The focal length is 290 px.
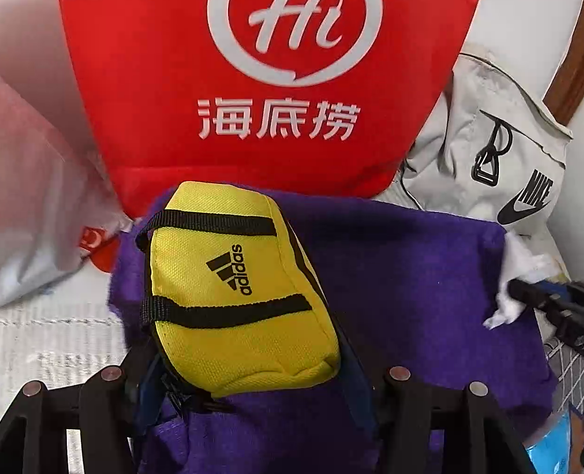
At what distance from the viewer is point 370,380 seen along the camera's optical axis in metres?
0.073

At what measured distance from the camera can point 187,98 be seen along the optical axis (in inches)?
5.19

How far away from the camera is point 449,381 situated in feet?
0.567

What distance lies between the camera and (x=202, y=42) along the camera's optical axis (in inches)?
4.24

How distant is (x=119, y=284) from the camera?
5.59 inches

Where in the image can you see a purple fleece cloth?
(423,274)

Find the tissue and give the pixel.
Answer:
(514, 262)

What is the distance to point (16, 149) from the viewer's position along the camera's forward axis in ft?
0.310

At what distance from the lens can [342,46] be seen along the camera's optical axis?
124 millimetres

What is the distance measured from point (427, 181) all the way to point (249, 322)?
23.6cm

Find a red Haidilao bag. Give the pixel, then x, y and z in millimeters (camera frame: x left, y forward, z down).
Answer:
(268,59), at (9, 123, -89)

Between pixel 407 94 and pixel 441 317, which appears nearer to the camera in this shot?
pixel 407 94

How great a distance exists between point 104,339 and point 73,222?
0.272 ft

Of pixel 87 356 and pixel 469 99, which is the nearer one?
pixel 87 356

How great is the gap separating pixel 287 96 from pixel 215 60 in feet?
0.145

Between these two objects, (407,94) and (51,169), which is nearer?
(51,169)

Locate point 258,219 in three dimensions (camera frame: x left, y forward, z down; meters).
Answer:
(0.015, 0.131, -0.008)

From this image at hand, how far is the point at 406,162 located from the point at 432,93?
0.378 ft

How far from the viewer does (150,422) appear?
0.064m

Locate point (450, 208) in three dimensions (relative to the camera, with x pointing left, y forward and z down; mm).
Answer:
(-155, 248, -27)
